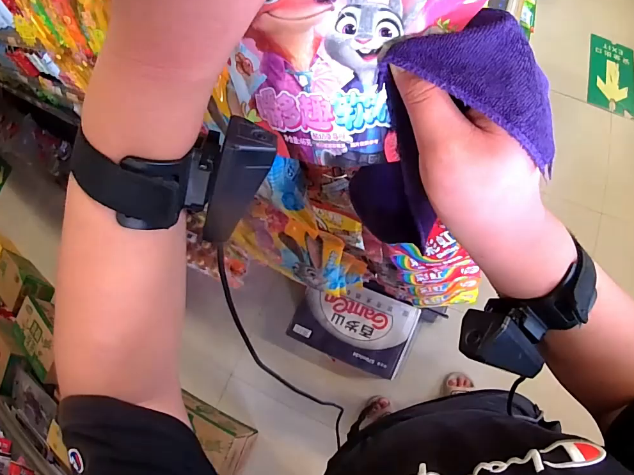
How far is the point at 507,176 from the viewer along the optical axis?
16.6 cm

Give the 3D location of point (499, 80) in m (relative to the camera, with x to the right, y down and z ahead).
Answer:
(0.081, -0.070, 0.153)

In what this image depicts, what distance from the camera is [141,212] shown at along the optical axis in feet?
0.555

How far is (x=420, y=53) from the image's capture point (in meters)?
0.168

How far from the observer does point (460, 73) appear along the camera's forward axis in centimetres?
16.1

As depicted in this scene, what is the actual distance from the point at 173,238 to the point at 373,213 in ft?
0.520

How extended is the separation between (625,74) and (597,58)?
0.186 m

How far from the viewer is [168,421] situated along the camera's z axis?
234 mm

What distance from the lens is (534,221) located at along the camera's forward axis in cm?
18.0

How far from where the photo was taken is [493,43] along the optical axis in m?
0.151

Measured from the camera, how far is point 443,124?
6.55 inches

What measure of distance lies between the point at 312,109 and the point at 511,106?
0.106 m

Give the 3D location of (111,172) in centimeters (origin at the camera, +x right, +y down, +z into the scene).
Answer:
(-9.2, -2.6, 15.5)

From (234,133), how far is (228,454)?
134.0 cm

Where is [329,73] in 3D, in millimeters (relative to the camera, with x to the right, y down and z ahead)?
(5, -85, 192)

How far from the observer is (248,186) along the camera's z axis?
20.4 cm

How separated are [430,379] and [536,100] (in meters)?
1.308
